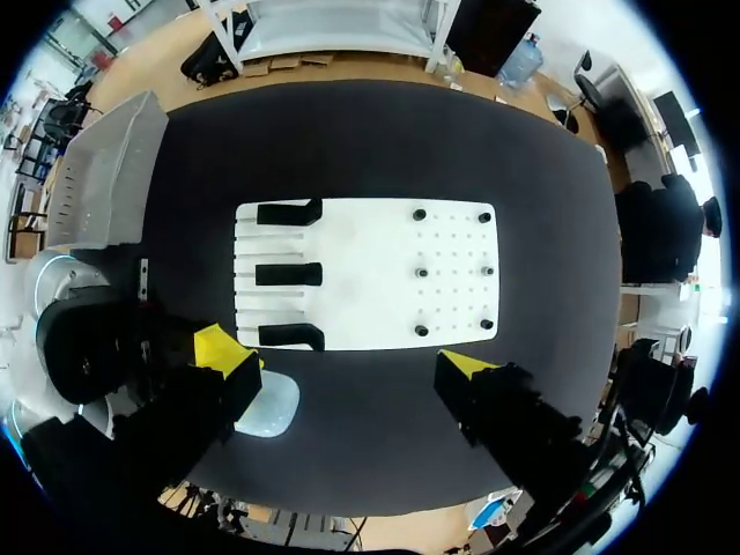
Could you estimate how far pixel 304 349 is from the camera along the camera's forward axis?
248mm

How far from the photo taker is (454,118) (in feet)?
0.852

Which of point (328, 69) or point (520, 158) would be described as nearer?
point (520, 158)

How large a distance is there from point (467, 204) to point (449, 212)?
1.07 inches

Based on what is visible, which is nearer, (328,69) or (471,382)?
(471,382)

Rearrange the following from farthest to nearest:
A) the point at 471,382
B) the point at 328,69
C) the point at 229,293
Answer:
the point at 328,69 > the point at 229,293 > the point at 471,382

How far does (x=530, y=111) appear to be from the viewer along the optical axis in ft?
3.362

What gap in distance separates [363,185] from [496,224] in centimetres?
16.5

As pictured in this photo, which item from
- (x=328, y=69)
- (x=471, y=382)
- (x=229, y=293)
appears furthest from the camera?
(x=328, y=69)

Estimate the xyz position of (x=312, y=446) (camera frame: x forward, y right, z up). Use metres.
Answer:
(0.245, -0.054, -0.223)

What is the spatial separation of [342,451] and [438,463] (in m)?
0.140

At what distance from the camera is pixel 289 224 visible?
0.235 meters

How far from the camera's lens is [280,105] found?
10.05 inches

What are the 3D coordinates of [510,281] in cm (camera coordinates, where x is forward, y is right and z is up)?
(25.6, 18.8, -1.4)

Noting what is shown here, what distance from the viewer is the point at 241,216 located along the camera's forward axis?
24.6 centimetres

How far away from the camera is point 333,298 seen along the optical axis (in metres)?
0.246

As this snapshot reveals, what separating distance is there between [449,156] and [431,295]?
0.548ft

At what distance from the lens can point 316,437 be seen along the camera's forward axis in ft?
0.805

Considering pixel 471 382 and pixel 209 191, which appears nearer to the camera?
pixel 471 382

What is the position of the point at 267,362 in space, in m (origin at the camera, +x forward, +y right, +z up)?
(0.246, -0.098, -0.103)

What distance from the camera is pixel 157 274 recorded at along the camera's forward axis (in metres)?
0.245

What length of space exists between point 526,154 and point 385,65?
48.98 inches

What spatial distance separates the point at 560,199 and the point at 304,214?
363 mm
